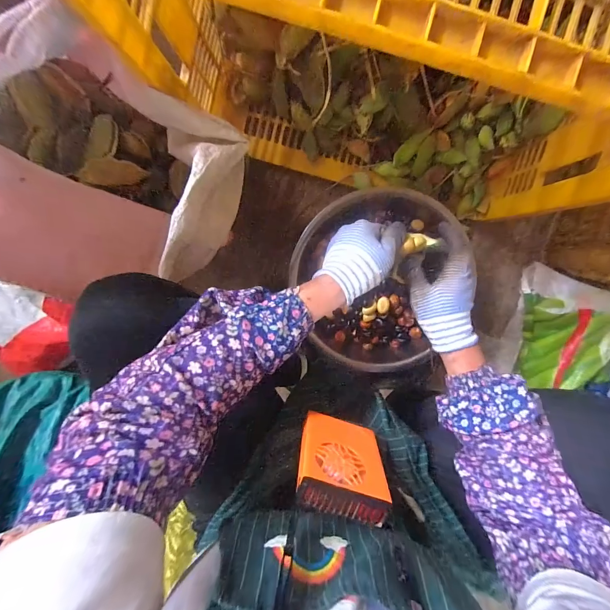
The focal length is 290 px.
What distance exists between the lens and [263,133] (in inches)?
23.13

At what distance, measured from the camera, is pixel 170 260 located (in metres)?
0.396

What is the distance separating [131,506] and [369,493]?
19.2cm

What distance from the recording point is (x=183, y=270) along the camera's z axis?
41.6cm

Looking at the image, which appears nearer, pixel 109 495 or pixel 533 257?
pixel 109 495

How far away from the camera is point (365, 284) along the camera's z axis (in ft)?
1.025

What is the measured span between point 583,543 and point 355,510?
0.209 m

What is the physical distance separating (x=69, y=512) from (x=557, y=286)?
75.8 cm

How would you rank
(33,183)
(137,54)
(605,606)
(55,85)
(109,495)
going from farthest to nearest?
(55,85), (33,183), (137,54), (605,606), (109,495)

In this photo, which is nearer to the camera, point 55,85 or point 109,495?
point 109,495

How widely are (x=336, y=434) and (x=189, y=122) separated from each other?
1.525 ft

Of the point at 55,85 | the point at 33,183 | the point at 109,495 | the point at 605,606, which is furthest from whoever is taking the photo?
the point at 55,85

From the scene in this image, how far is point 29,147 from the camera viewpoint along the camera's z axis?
470 millimetres

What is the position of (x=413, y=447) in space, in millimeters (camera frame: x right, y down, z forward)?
(143, 185, 384)

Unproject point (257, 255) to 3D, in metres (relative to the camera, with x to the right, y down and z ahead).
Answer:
(-0.102, -0.111, 0.646)

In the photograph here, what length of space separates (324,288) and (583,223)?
60.9cm

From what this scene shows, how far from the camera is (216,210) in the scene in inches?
16.98

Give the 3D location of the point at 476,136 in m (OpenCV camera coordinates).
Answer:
(0.320, -0.315, 0.520)

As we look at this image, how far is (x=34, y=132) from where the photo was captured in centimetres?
46.5

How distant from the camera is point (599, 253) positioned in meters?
0.501

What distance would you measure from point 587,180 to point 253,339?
1.577 feet

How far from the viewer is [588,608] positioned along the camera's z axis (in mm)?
218

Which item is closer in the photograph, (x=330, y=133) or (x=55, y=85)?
(x=55, y=85)
